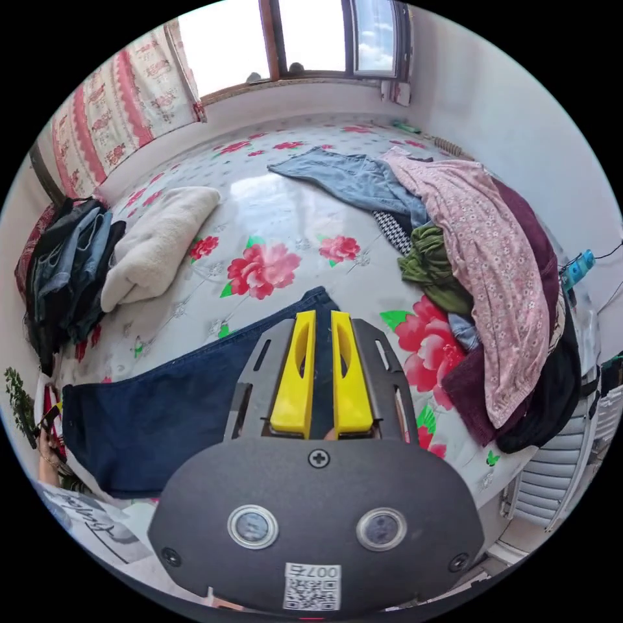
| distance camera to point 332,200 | 436 mm |
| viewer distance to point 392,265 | 343 mm |
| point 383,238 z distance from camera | 373 mm |
